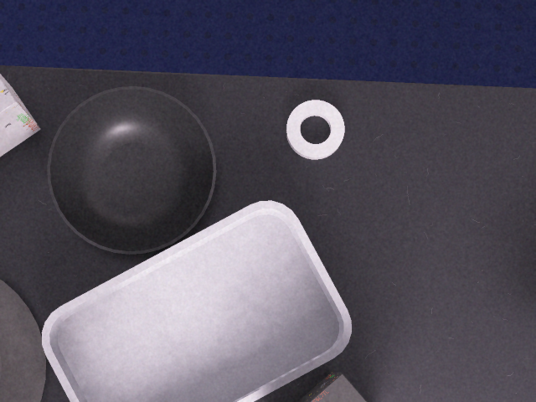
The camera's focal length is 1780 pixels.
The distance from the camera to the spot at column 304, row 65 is 2.70 m.
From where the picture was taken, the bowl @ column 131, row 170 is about 1.84 m away.
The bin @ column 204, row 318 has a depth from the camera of 1.83 m.
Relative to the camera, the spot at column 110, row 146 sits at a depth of 1.84 m.
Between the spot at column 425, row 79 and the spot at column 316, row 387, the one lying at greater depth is the spot at column 425, row 79.
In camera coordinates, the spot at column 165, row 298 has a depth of 1.83 m.
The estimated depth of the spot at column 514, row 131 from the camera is 1.85 m.
